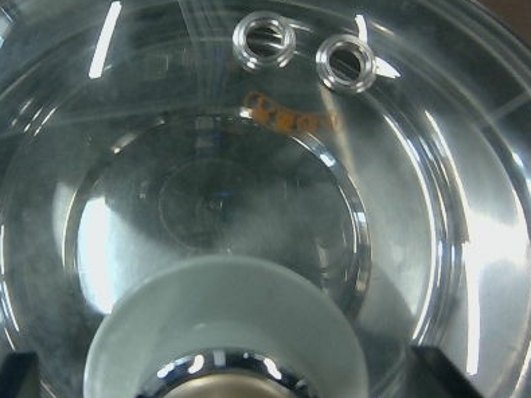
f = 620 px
Looking at the wrist feed, should the fingers be moved up or down to point at the lid seen at (182, 149)?
up
How far is the lid seen at (182, 149) laterally from where the fingertips are?
left: 0.8 cm
